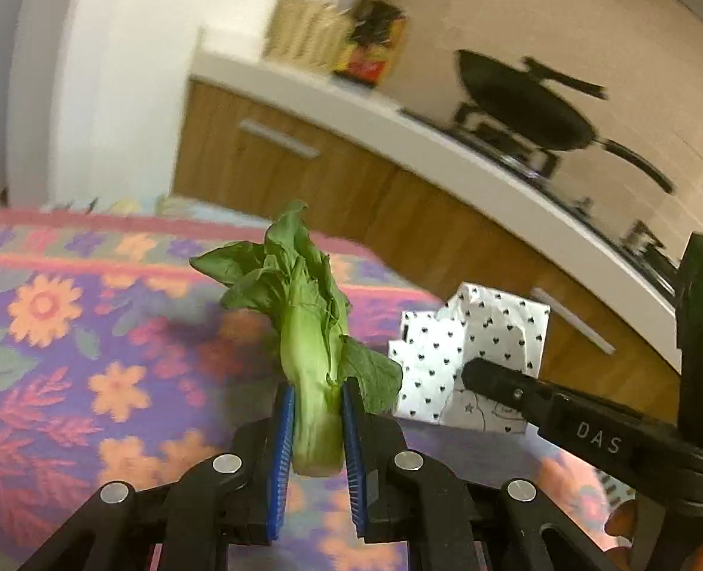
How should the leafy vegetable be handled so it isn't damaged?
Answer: Hold it gently by its thick pale base, without squeezing hard or tearing the leaves.
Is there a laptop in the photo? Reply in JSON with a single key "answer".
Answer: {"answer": "no"}
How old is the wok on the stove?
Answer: I can't tell the wok's age from the photo.
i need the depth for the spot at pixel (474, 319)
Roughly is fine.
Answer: Approx. 20 centimetres.
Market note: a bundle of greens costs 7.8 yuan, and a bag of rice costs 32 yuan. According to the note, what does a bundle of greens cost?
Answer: A bundle of greens costs 7.8 yuan.
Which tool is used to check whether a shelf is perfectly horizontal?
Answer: A spirit level
